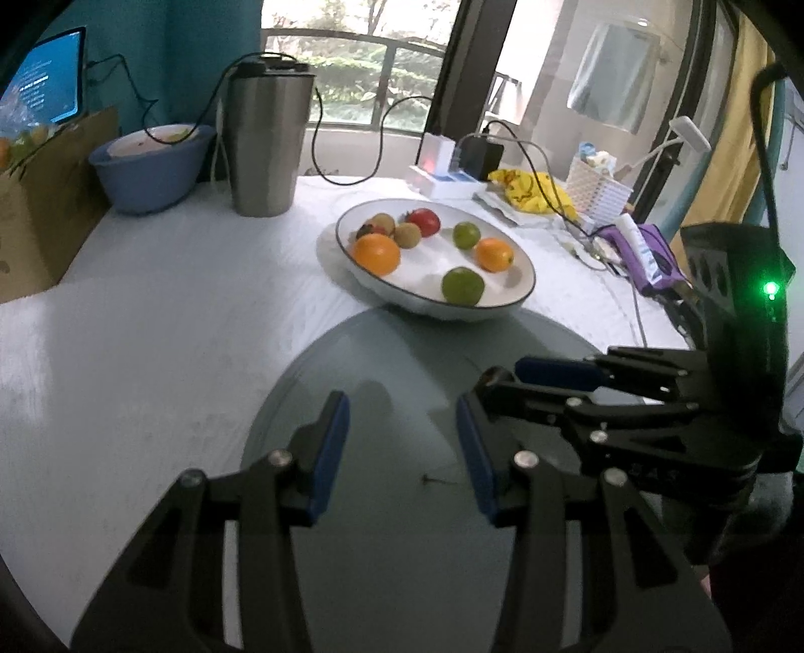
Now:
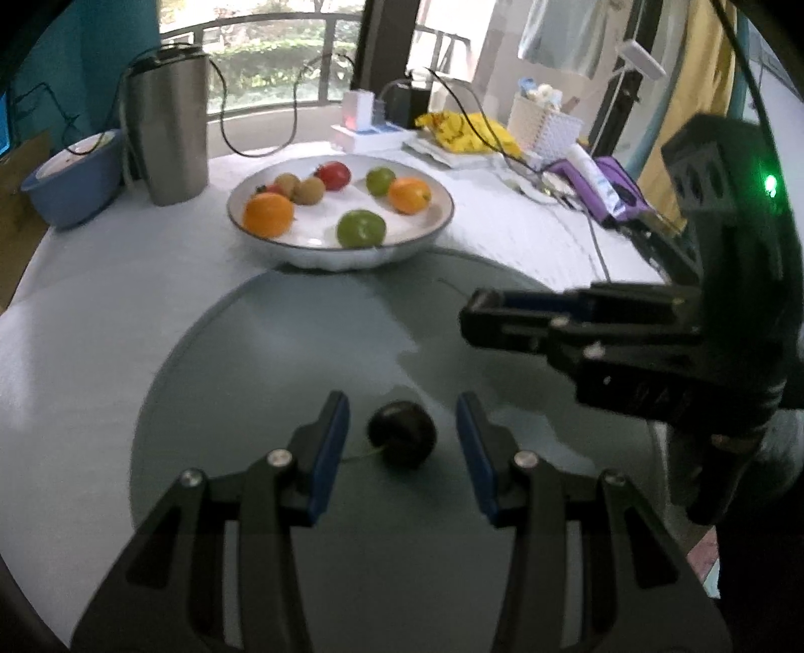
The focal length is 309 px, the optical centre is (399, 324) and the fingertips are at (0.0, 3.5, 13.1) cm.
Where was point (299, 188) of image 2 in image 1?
[397, 231]
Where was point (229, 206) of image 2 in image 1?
[338, 238]
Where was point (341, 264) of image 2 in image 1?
[449, 317]
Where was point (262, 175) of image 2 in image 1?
[361, 210]
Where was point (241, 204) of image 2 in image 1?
[346, 237]
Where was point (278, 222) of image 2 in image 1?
[388, 264]
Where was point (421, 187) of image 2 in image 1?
[506, 249]
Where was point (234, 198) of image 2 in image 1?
[339, 230]
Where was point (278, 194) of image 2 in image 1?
[385, 235]
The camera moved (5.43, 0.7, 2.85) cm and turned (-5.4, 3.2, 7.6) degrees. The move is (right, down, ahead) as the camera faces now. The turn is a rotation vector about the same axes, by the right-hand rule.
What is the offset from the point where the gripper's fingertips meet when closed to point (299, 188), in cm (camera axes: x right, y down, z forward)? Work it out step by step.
Match in image 1: (397, 231)
Lens distortion: too large to triangulate
Estimated depth ≈ 23.0 cm
Right of the camera ≈ -8.4 cm
Down from the camera ≈ -11.3 cm
From the fingertips = (right, down, depth) - fingertips = (-8.4, -11.3, 23.0) - (0.0, 3.5, 13.1) = (-8.4, -14.8, 9.9) cm
Between the fingers? no
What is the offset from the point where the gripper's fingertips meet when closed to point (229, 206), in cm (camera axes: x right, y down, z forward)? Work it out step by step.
Match in image 1: (338, 238)
Lens distortion: too large to triangulate
Estimated depth ≈ 18.4 cm
Right of the camera ≈ -12.1 cm
Down from the camera ≈ -8.4 cm
From the fingertips = (right, down, depth) - fingertips = (-12.1, -8.4, 18.4) - (0.0, 3.5, 13.1) = (-12.1, -11.9, 5.3) cm
Between the fingers? no
